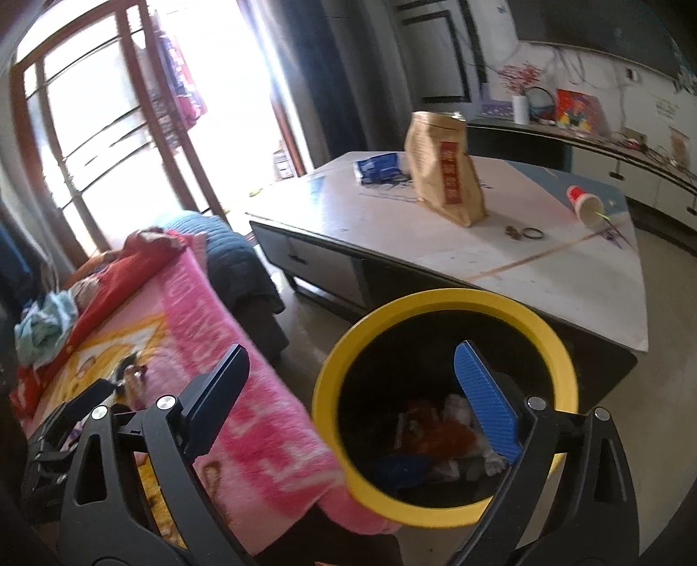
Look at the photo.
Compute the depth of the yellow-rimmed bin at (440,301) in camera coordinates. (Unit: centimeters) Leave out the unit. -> 31.9
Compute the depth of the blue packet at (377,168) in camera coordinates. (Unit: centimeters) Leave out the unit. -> 87.8
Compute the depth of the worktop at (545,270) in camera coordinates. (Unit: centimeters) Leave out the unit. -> 39.6
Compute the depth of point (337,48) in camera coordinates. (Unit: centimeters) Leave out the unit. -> 141.2
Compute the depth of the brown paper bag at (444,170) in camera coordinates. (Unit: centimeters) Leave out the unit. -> 50.3
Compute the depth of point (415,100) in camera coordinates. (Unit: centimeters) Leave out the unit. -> 170.6
